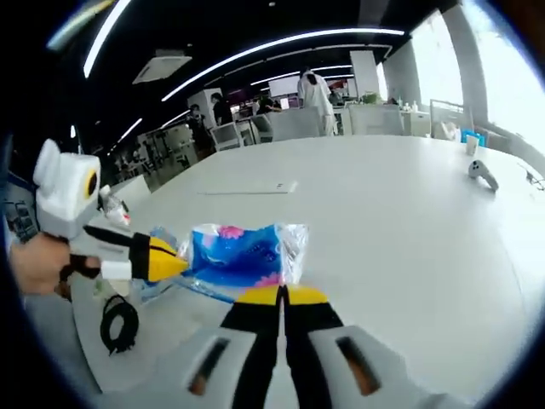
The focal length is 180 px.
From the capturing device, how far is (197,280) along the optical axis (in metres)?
0.161

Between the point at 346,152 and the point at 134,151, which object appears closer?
the point at 346,152

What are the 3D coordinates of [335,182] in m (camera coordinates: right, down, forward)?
(0.131, -0.057, 0.410)

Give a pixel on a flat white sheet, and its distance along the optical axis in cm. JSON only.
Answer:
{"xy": [252, 187], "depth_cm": 48.1}

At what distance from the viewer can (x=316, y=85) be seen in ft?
6.813

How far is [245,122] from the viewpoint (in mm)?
3431

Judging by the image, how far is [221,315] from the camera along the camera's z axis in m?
0.181

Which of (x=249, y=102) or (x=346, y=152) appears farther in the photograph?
(x=249, y=102)

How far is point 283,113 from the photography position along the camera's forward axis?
142.0 centimetres

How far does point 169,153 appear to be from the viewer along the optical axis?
4.625 meters

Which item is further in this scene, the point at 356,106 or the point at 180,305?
the point at 356,106

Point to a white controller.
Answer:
[482,174]

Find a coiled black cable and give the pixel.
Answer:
(117, 322)

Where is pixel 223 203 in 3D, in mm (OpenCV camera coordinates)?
(-145, -9, 444)

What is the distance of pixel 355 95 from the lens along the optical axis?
13.890 feet

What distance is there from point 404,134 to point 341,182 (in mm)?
1221

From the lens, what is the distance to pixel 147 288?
225 millimetres

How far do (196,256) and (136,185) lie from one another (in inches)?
86.42

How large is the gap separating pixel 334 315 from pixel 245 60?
563.6 cm

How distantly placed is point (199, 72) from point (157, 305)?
199.92 inches
